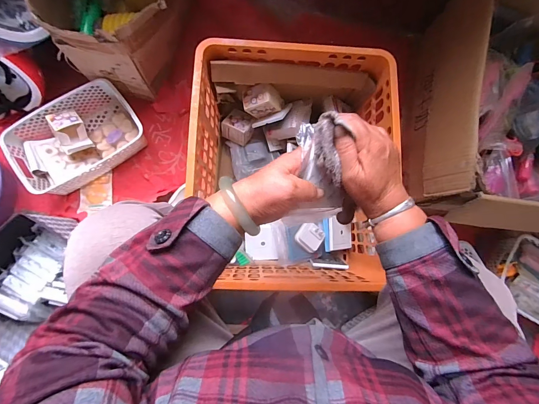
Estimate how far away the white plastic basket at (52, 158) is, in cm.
77.8
